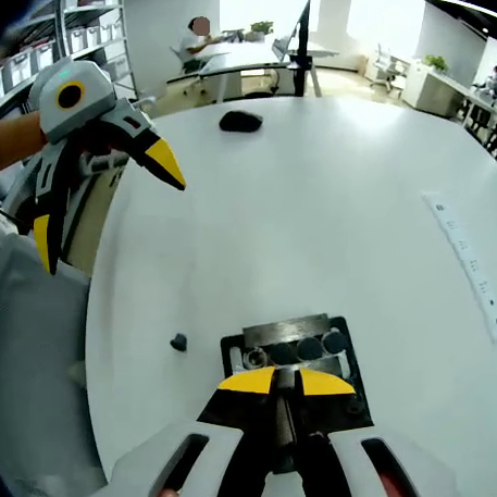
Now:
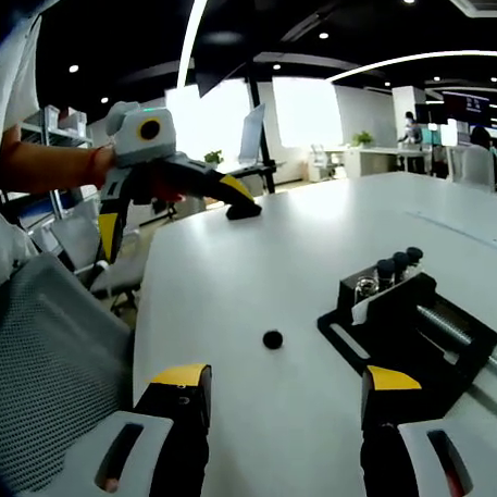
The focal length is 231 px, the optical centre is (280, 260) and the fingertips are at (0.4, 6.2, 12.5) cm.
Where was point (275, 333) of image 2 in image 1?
[183, 337]
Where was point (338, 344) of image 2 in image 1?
[227, 368]
